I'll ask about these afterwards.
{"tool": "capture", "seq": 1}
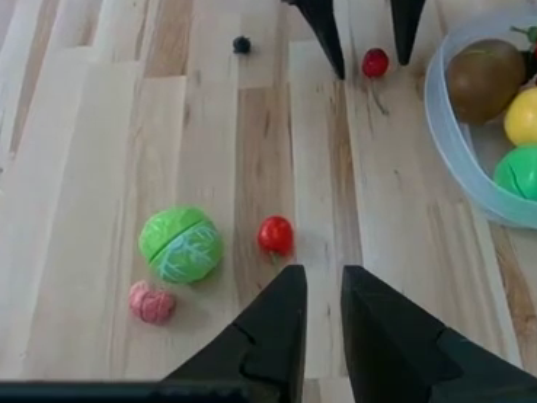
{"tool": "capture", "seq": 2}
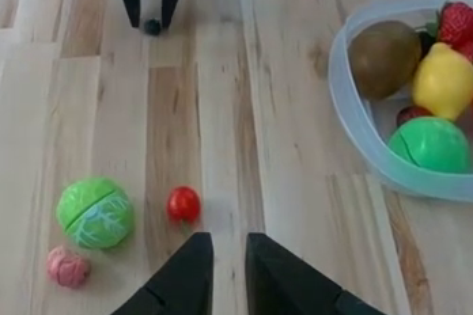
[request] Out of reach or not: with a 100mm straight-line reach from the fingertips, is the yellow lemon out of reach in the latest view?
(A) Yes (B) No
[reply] A
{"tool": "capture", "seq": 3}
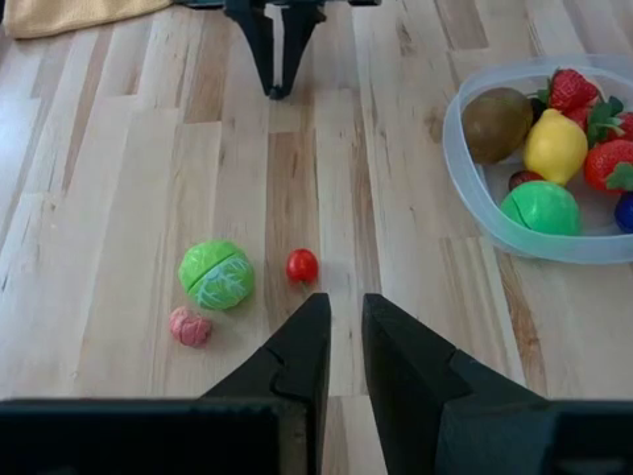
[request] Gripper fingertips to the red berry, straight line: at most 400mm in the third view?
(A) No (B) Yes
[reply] B
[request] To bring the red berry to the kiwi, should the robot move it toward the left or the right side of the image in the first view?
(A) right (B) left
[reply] A
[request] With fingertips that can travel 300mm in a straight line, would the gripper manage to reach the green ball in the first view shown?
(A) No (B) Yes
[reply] B
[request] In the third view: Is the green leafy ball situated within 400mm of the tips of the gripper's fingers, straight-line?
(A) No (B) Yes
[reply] B
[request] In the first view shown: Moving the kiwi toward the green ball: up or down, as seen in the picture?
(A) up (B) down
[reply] B
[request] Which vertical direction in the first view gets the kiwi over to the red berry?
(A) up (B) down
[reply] B
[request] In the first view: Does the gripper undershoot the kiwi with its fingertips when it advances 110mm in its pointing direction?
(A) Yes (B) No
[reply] A
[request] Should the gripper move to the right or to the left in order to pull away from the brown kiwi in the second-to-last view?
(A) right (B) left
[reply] B
